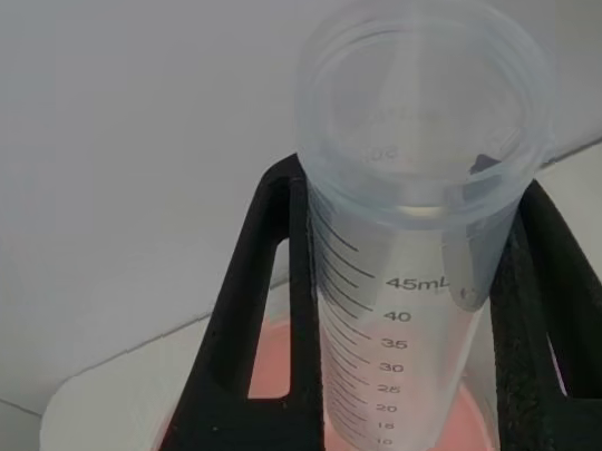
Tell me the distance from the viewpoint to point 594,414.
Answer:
approximately 2.9 inches
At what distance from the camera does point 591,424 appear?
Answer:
approximately 2.9 inches
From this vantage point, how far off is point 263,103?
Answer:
approximately 12.1 inches
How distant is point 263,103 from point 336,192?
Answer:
approximately 8.4 inches
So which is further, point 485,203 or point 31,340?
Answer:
point 31,340
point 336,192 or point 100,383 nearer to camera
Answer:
point 336,192
